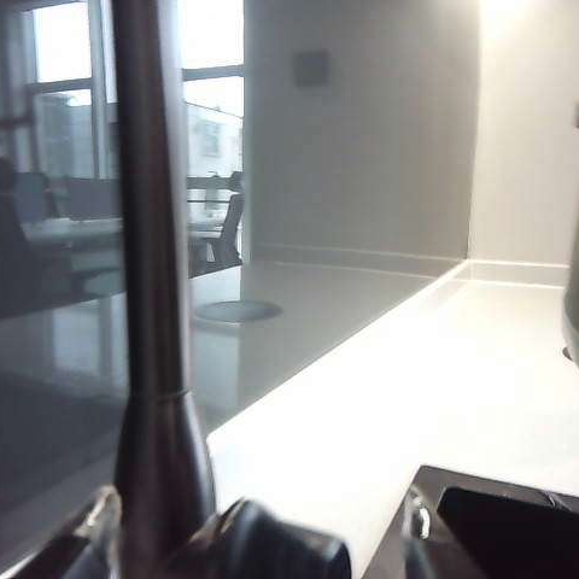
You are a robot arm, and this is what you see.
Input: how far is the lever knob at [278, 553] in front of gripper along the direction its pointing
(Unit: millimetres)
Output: The lever knob at [278, 553] is 30 mm ahead.
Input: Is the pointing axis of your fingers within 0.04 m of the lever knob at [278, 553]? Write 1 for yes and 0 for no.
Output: 0
